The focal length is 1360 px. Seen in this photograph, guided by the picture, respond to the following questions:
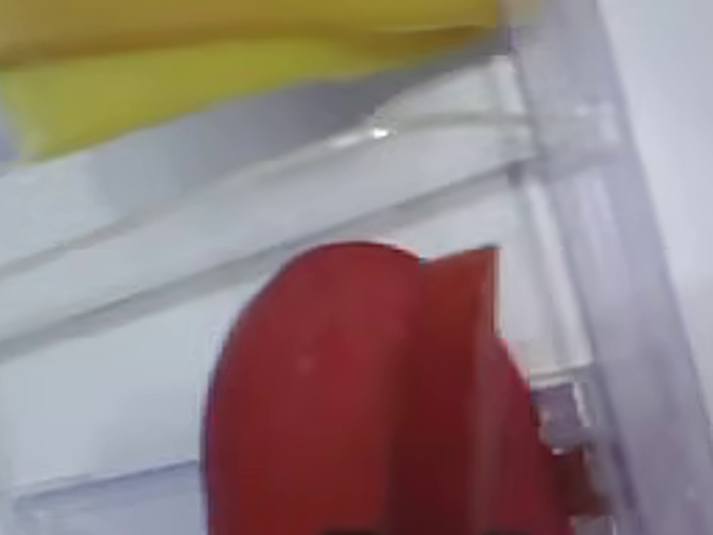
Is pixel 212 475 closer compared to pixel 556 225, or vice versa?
pixel 212 475

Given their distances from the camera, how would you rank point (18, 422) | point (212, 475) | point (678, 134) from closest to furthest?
point (212, 475)
point (678, 134)
point (18, 422)

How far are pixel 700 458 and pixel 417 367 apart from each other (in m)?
0.123

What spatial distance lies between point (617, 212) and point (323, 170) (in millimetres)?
62

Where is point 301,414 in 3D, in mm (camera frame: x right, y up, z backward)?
(-7, -19, -179)

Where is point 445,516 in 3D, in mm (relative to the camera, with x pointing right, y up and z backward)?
(7, -19, -101)

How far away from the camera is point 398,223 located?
0.249 metres

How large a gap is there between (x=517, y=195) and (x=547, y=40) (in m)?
0.027

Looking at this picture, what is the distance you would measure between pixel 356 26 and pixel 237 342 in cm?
5.4

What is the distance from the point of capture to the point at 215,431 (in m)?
0.174

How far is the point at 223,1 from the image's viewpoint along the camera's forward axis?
195 mm

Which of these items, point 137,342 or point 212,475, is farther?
point 137,342

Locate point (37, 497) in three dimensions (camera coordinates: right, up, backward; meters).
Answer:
(-0.073, -0.053, -0.316)

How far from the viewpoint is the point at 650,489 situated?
22.3 centimetres

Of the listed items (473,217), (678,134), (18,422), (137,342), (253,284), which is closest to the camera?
(678,134)

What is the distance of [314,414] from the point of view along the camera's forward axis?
18.1cm

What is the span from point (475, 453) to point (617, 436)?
0.420ft

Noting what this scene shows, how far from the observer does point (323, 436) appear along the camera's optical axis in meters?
0.181

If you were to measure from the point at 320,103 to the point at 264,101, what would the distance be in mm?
14

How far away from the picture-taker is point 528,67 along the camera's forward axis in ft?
0.755

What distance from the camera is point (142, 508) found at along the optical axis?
29.6cm

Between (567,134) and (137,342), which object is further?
(137,342)

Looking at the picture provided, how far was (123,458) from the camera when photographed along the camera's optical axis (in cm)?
29.8
